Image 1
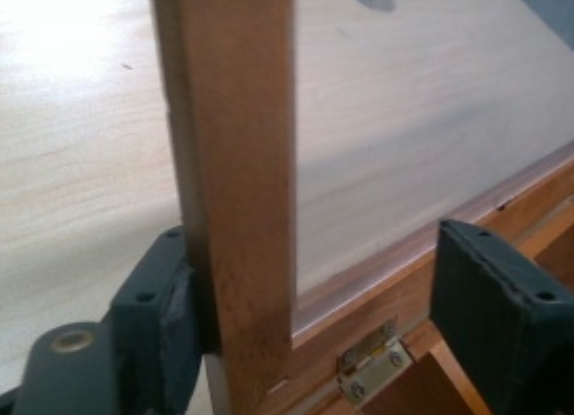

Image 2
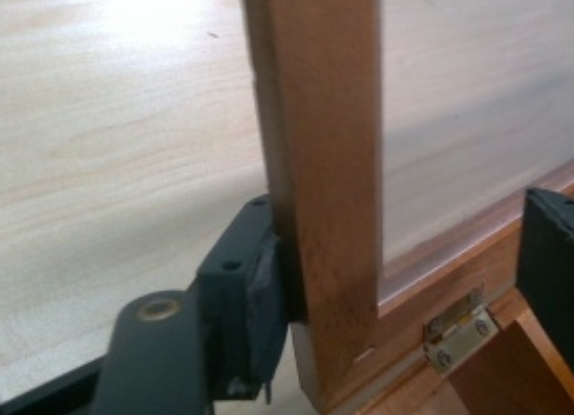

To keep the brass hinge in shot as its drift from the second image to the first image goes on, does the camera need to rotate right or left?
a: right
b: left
b
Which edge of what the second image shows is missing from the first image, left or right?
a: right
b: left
b
